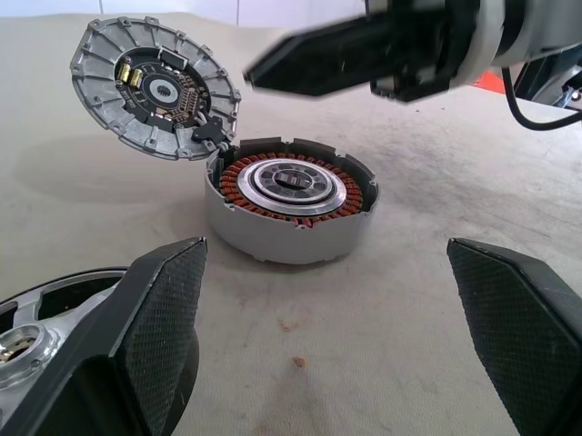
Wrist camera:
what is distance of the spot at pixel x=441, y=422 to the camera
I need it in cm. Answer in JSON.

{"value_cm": 12.1}

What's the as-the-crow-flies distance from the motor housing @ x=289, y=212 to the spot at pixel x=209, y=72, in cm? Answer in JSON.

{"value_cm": 8.9}

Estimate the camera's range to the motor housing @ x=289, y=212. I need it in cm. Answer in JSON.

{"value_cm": 16.3}

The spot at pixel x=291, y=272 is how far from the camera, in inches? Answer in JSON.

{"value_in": 6.7}

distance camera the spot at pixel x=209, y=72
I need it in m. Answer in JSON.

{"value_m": 0.187}

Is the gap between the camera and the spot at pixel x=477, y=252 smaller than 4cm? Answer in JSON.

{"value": false}

